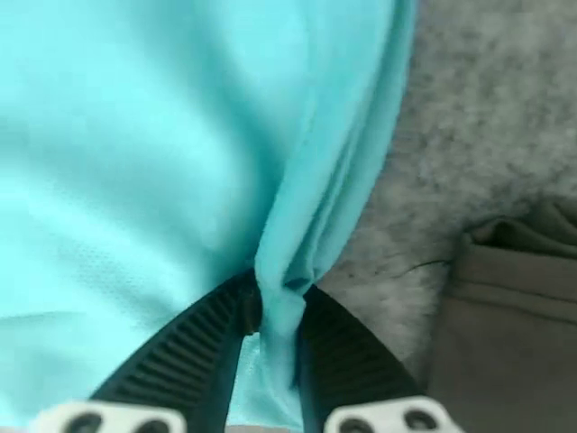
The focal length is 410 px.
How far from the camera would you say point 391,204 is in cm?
10.6

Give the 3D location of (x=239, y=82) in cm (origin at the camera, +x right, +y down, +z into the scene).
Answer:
(-1.3, -3.0, 9.0)

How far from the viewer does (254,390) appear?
0.125m

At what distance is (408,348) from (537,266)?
0.160 feet

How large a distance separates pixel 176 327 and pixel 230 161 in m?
0.041

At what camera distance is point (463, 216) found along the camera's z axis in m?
0.106

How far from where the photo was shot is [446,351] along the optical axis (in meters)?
0.120

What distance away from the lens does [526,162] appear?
0.322 ft

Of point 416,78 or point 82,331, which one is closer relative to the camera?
point 416,78

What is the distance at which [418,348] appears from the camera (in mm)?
131

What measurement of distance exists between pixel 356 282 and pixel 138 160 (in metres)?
0.068

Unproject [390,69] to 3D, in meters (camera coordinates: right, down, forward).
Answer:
(0.019, -0.030, 0.084)

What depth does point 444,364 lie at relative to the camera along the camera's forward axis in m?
0.122

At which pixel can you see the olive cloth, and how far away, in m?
(505,316), 0.109 m

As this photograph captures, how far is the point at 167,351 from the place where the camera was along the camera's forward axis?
8.9 centimetres

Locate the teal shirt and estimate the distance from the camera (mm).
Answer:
[163,153], 99 mm

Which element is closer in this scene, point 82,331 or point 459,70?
point 459,70

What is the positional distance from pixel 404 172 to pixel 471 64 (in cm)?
2.8
